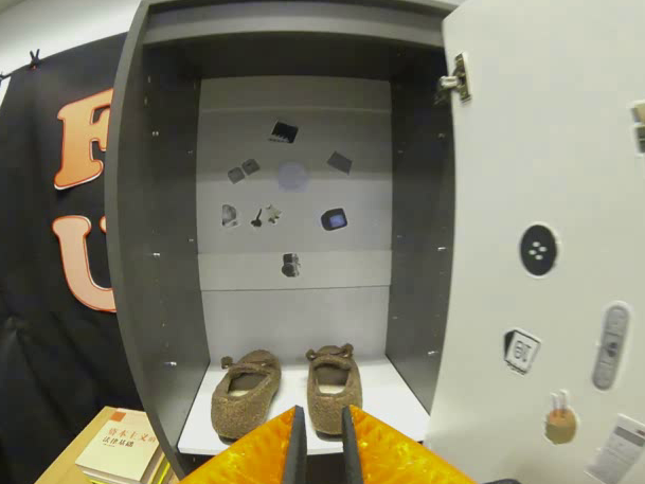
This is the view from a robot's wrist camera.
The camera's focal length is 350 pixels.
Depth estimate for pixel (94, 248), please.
The camera is 78.6 cm from pixel (94, 248).
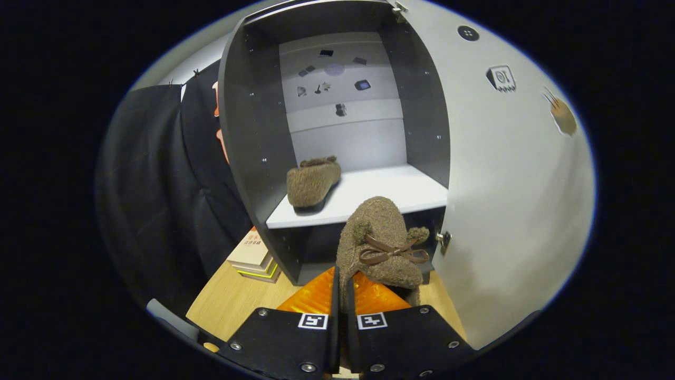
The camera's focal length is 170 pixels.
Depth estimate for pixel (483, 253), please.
The camera is 16.3 cm from pixel (483, 253).
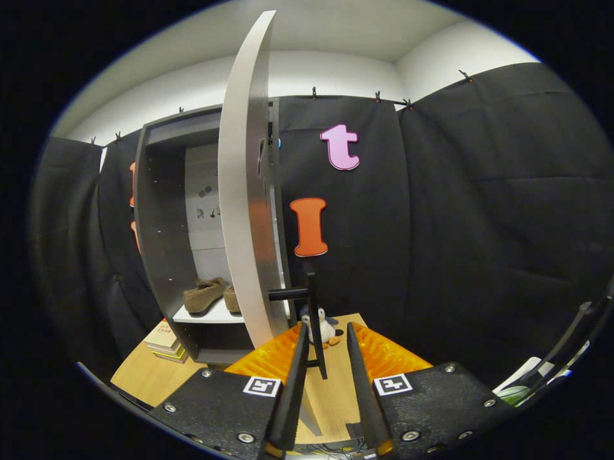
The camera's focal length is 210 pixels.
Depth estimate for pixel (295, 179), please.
The camera is 97.2 cm from pixel (295, 179).
